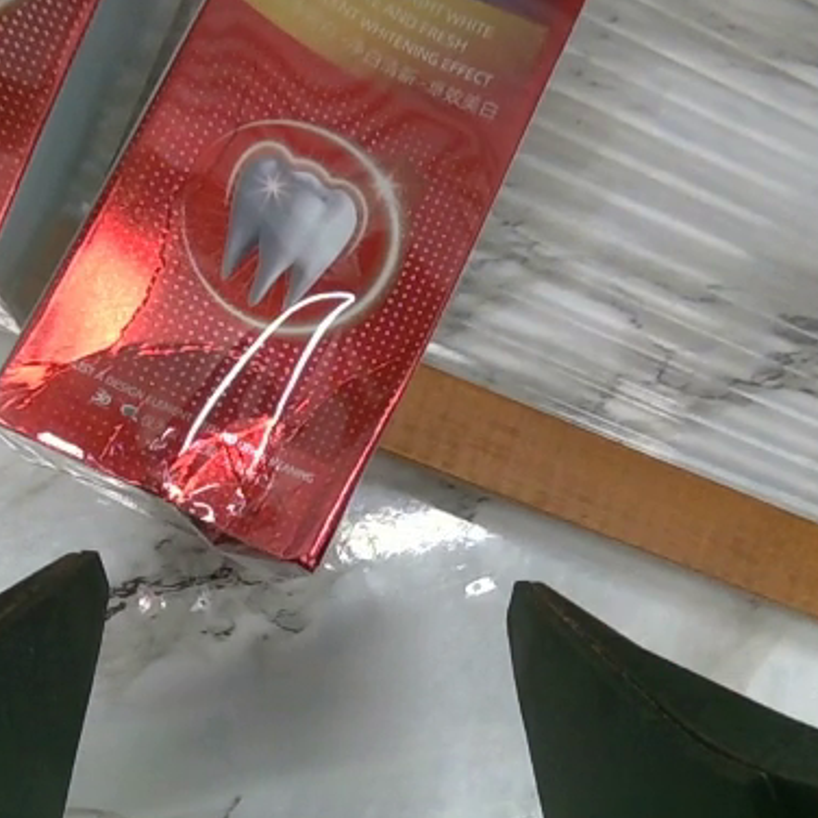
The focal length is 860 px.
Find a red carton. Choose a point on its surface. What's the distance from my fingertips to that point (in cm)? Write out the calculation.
Where the fingertips would meet: pixel (297, 603), depth ≈ 14.9 cm
Red carton: pixel (220, 353), depth ≈ 12.8 cm
Ahead = object depth - fingertip depth = 12.8 - 14.9 = -2.1 cm
Right of the fingertips ≈ -1.1 cm
Down from the fingertips ≈ -4.0 cm
Total distance = √(ahead² + right² + down²) = √((-2.1)² + (-1.1)² + (-4.0)²) = 4.6 cm
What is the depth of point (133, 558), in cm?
18.7
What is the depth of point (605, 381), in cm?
20.5
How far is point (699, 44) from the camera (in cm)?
21.5
